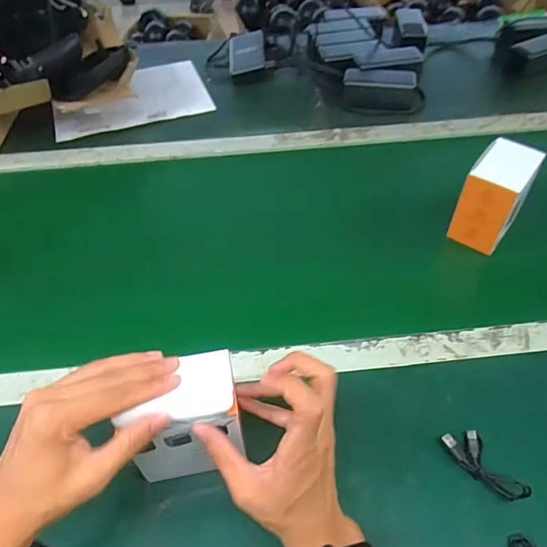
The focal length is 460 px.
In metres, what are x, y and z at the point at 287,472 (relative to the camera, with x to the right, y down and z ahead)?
(0.010, 0.148, 0.343)

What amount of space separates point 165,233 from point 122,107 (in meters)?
0.262

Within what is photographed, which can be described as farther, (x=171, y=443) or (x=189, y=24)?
(x=189, y=24)

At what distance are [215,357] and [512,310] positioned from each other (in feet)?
2.365

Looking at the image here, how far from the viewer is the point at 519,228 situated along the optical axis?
899mm

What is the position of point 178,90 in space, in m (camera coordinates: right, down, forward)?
(-0.189, -0.362, 0.915)

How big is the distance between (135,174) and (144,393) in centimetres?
51.7

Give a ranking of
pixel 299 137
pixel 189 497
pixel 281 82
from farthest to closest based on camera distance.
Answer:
pixel 281 82, pixel 299 137, pixel 189 497

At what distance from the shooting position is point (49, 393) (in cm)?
33.9

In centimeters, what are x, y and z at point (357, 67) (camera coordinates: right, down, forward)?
(16.1, -39.3, 88.5)

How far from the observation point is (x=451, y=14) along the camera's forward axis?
183.8cm

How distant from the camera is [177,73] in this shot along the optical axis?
953 mm

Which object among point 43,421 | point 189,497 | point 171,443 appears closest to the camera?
point 43,421

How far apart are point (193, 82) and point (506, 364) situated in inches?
30.20

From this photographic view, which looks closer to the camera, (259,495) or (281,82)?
(259,495)

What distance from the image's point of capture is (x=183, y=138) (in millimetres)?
832

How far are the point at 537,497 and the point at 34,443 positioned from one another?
1.421ft

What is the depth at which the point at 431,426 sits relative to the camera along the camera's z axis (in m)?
0.469

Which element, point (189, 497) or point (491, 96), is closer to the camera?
point (189, 497)

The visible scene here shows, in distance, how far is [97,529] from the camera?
0.420 meters

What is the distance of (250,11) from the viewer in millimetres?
1833

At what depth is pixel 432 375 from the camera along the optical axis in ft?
1.692

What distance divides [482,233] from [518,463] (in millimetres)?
295
